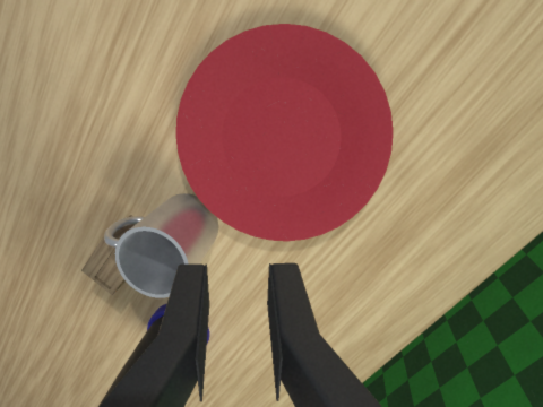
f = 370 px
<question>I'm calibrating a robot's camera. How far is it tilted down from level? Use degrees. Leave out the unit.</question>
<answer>68</answer>
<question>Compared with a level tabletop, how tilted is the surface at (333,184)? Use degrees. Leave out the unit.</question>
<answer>20</answer>
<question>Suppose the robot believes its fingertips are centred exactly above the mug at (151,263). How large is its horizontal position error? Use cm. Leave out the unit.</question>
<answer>18.3</answer>
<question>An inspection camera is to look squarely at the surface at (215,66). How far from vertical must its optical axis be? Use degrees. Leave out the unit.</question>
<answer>23</answer>
